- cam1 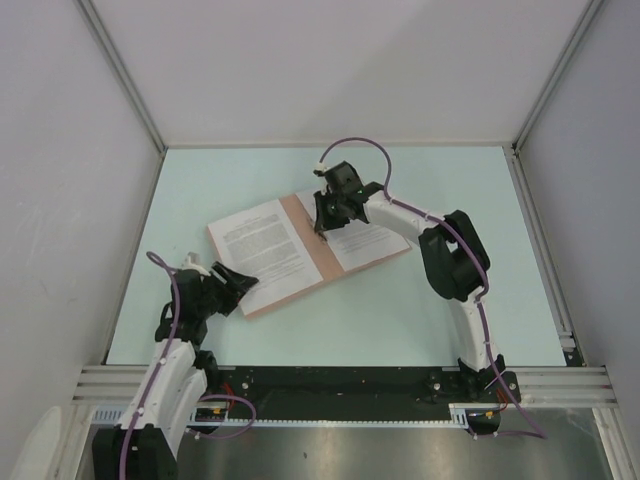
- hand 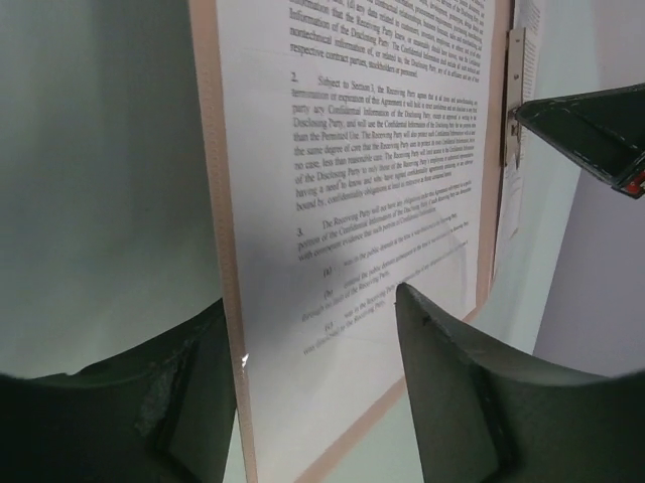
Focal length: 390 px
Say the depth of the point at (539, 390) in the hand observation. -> 5.4 centimetres
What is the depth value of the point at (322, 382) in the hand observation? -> 16.1 centimetres
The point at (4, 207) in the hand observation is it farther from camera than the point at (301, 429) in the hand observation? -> no
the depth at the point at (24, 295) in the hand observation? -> 11.4 centimetres
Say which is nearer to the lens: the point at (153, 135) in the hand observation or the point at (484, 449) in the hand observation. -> the point at (484, 449) in the hand observation
